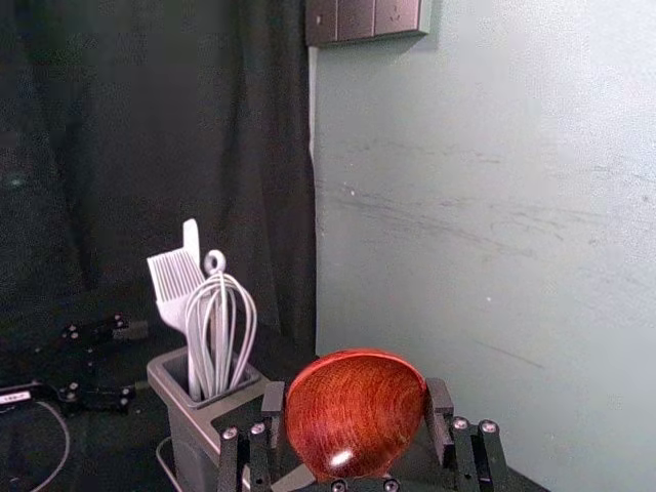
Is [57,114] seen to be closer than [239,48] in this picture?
Yes

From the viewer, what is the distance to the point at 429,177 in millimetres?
739

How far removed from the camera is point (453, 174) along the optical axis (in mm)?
707

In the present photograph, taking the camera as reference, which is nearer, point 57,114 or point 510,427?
point 57,114

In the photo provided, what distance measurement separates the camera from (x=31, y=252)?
68.6 centimetres

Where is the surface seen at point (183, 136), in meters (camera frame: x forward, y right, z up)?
(0.793, -0.282, 0.217)

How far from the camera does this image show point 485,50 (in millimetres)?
622

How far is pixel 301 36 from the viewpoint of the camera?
0.82 m

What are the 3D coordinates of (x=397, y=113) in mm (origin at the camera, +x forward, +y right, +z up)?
(757, 131, 251)

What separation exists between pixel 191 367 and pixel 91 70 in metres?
0.61

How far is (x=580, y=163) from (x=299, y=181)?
54.6 cm

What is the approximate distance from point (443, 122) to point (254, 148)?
0.40 metres

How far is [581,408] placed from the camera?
64.4 centimetres

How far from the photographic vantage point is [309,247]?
95.5 cm

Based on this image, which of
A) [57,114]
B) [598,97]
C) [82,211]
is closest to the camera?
[598,97]

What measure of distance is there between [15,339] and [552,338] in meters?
0.86

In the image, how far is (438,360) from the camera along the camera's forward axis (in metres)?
0.82

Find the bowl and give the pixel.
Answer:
(355,414)
